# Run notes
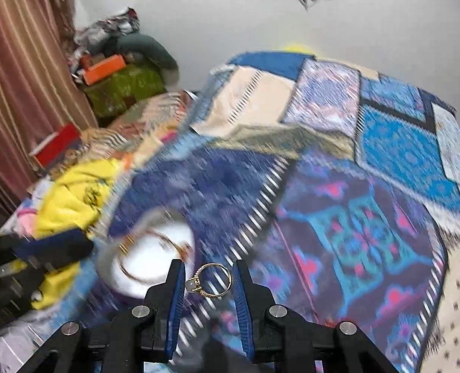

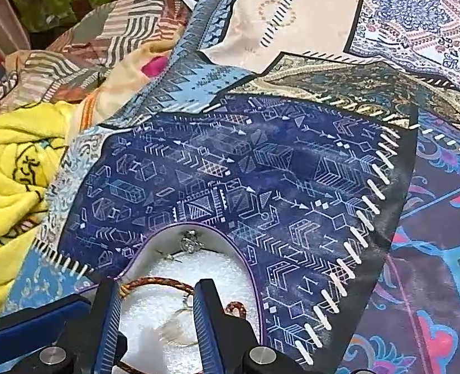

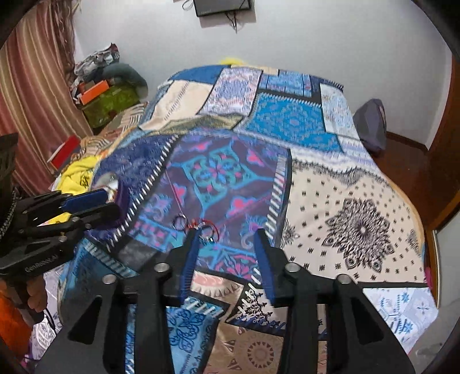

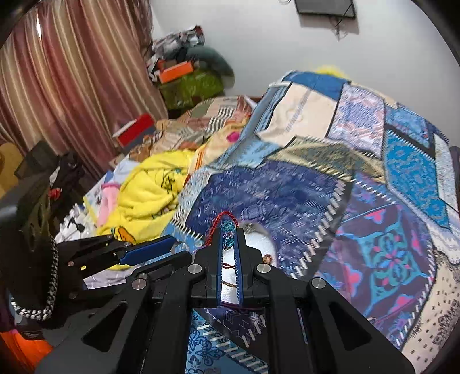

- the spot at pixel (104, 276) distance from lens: 36 centimeters
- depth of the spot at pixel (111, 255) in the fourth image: 13 centimeters
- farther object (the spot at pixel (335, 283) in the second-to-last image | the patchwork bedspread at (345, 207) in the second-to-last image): The patchwork bedspread at (345, 207) in the second-to-last image
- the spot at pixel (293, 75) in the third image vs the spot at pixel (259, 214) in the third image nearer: The spot at pixel (259, 214) in the third image
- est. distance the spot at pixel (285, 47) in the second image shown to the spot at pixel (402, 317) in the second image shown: 36 centimeters
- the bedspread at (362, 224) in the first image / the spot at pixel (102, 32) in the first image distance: 179 centimeters
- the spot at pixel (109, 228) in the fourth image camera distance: 41 centimeters
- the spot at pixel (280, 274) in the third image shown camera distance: 7 centimeters
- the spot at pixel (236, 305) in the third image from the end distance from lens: 15 centimeters
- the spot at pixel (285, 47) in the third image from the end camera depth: 42 centimeters
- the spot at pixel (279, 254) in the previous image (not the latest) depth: 9 centimeters
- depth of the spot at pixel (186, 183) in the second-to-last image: 26 centimeters
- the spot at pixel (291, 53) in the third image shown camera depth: 94 centimeters
